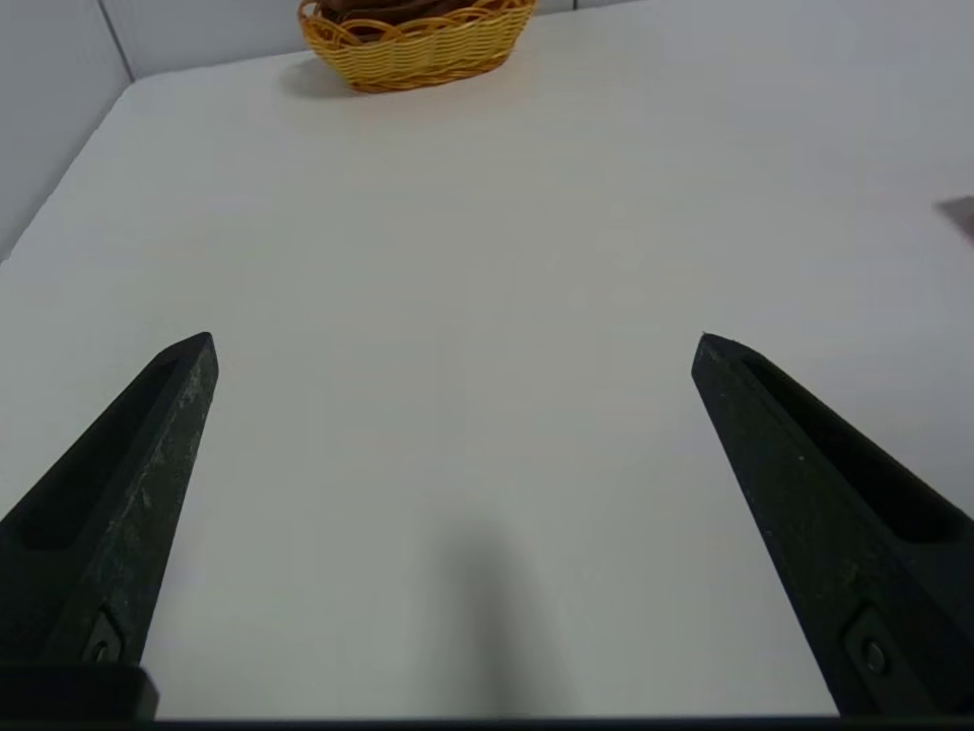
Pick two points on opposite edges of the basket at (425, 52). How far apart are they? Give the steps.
Physical size ≈ 14.5 cm
Edge pixels: (309, 46), (512, 46)
Size in pixels = 512 - 309 = 203 px
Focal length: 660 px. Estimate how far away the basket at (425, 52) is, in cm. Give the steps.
Depth = focal length · physical size / size in pixels = 660 · 14.5 / 203 = 47.1 cm
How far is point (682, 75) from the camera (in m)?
0.444
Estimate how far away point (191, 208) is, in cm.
40.4
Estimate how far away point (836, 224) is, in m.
0.307
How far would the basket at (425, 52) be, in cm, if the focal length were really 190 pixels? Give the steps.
Depth = focal length · physical size / size in pixels = 190 · 14.5 / 203 = 13.6 cm
